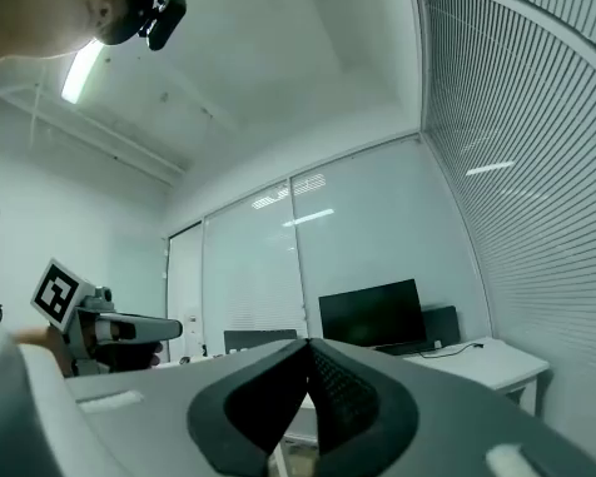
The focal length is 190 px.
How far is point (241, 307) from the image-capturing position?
6.015 feet

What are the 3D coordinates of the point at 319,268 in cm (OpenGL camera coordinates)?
(18.0, -24.9, -154.5)

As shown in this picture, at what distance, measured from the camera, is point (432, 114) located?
3.424 ft

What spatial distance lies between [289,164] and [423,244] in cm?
151.0

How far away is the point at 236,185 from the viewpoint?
2.308m

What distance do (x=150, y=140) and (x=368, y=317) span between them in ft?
12.148

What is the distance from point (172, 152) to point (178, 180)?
59.0 cm

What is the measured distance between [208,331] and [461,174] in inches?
109.74

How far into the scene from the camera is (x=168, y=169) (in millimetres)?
3059

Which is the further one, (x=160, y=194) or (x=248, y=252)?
(x=160, y=194)

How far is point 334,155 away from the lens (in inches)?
67.98

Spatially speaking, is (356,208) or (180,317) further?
(180,317)

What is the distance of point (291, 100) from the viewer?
7.321 feet

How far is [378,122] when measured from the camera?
159.4cm

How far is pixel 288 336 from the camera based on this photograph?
4.838 ft

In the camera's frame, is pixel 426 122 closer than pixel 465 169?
No

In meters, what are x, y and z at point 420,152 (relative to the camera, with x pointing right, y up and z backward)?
(1.029, 0.760, -1.371)

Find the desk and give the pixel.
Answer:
(495, 363)
